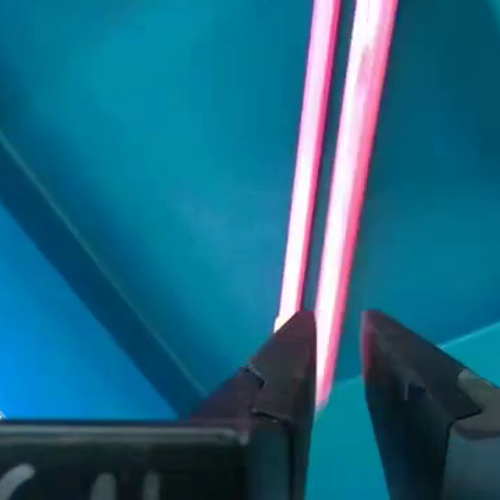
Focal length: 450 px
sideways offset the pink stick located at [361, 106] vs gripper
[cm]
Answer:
right: 0.8
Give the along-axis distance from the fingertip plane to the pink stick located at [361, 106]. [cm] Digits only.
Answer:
5.7
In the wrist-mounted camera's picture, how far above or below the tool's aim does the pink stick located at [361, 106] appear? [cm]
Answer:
up: 5.1
